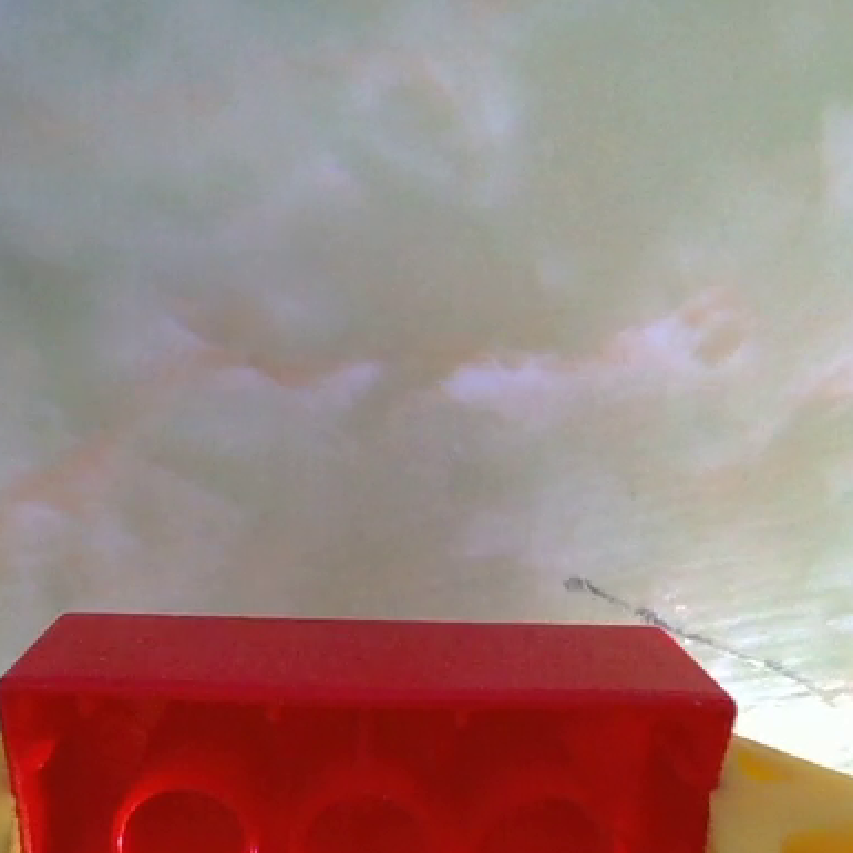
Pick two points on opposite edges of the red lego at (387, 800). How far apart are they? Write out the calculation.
True size ≈ 5.9 cm
Edge pixels: (16, 800), (707, 800)
Size in pixels = 707 - 16 = 691 px
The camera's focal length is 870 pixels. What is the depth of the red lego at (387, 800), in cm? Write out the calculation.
Depth = focal length × true size / size in pixels = 870 × 5.9 / 691 = 7.4 cm
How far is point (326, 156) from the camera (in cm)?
11.6
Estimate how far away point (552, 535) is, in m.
0.122
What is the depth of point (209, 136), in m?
0.116
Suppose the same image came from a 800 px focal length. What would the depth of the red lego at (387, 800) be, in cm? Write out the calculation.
Depth = focal length × true size / size in pixels = 800 × 5.9 / 691 = 6.8 cm
